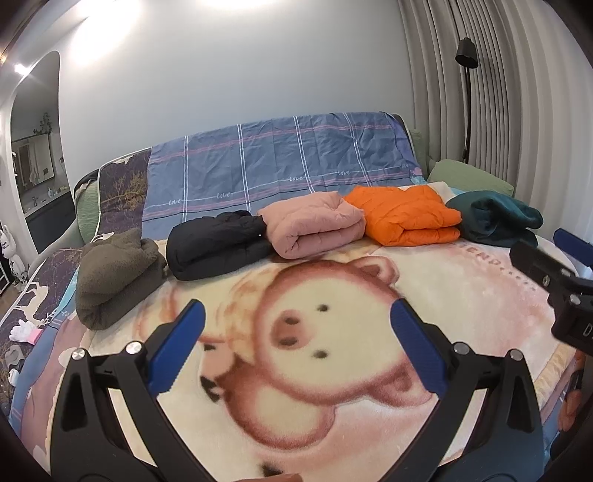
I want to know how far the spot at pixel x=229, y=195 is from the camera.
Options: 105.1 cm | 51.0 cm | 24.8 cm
105.1 cm
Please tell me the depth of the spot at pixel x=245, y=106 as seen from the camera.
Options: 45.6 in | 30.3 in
45.6 in
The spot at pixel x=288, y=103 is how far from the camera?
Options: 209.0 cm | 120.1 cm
120.1 cm
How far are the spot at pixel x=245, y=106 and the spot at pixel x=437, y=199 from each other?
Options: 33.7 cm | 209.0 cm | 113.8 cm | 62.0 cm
113.8 cm
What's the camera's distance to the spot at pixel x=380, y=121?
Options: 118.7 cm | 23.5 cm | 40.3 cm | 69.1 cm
118.7 cm
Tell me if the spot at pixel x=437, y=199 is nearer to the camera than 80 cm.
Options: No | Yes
Yes
